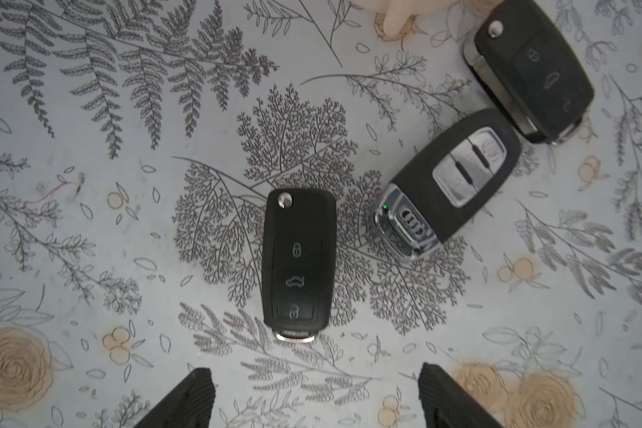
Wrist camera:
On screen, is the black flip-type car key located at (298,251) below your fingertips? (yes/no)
no
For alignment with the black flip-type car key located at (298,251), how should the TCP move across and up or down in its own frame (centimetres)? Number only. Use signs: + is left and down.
(0.6, -2.8)
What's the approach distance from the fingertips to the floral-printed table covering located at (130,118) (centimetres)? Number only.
7.2
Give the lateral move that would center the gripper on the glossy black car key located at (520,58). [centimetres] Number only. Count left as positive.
-9.6
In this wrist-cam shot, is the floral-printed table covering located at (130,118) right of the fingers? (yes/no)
no
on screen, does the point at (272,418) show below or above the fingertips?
below
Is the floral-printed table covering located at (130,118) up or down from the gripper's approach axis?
up
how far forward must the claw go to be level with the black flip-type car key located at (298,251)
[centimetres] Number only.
3.8
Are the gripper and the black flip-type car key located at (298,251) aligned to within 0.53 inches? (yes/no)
no
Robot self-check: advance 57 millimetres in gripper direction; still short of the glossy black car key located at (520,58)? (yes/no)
yes
